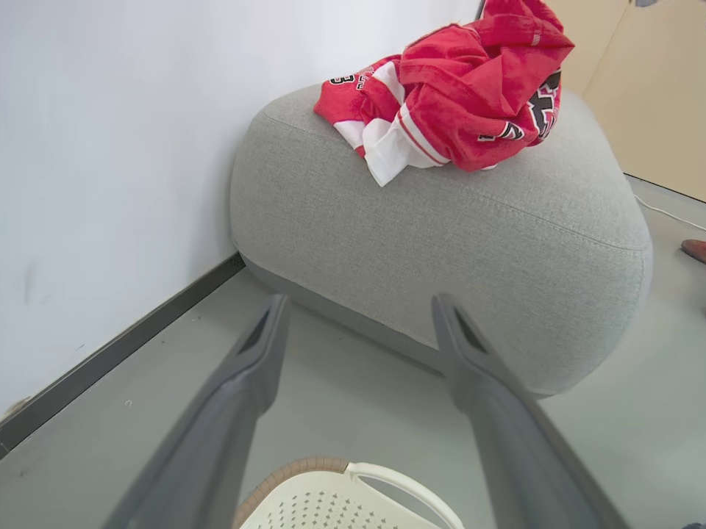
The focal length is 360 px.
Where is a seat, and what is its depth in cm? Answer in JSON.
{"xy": [457, 242], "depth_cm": 40.6}
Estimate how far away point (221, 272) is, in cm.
62.9
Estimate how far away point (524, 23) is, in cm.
34.3
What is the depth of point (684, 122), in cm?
150.8
